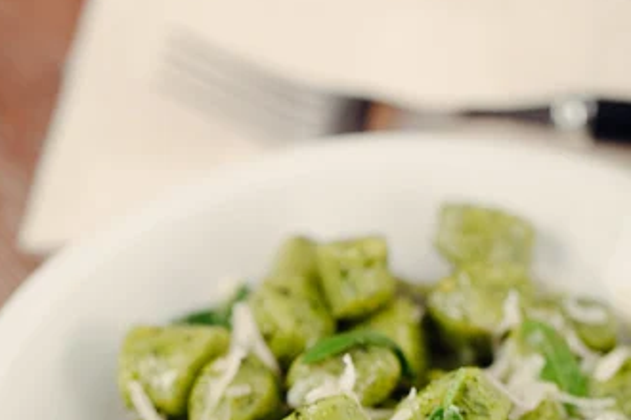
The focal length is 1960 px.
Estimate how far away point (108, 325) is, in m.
0.463
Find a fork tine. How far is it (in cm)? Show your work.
Pixel: (247, 90)
Endpoints: (165, 56), (329, 125)
Size in the image = √((329 - 165)² + (125 - 56)²) = 178 px
True size ≈ 5.0 cm
Distance from the camera = focal length × true size / size in the image = 1960 × 5.0 / 178 = 55.1 cm
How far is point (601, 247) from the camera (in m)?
0.474
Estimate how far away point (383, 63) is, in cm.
59.0
